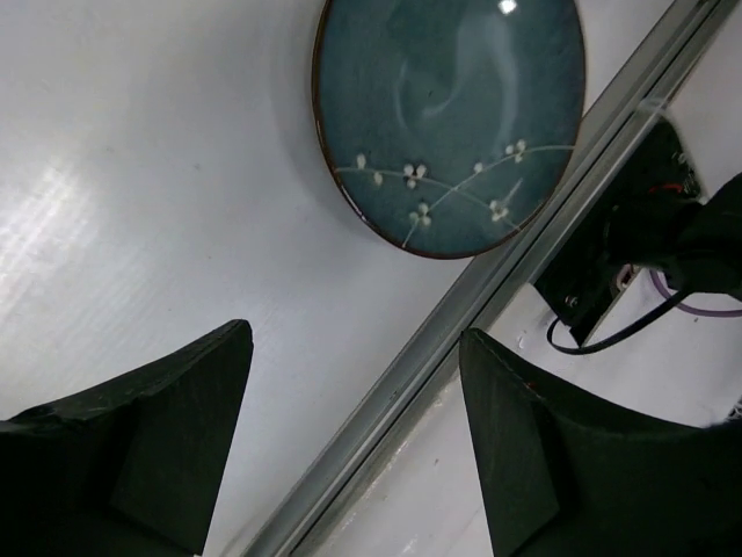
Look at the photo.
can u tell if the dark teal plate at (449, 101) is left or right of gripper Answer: right
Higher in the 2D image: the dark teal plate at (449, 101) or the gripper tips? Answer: the dark teal plate at (449, 101)
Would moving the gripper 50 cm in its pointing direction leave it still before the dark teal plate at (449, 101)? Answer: no
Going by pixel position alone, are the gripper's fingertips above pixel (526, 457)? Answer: yes
